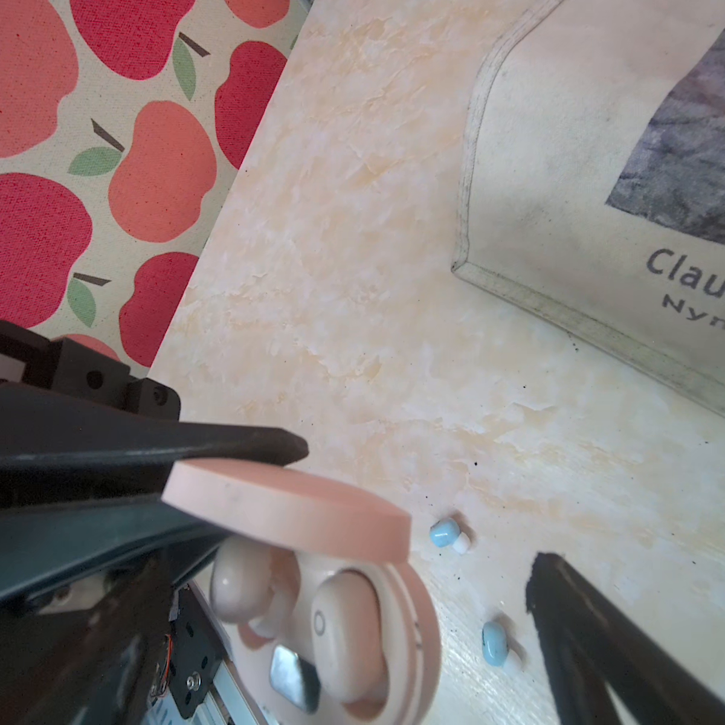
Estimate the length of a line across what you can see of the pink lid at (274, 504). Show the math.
True span ≈ 5.0 cm
Edge pixels: (169, 479), (409, 538)
Apparent span = sqrt((409 - 169)^2 + (538 - 479)^2) = 247 px
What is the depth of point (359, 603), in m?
0.085
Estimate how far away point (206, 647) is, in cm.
38.1
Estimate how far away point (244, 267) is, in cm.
53.1
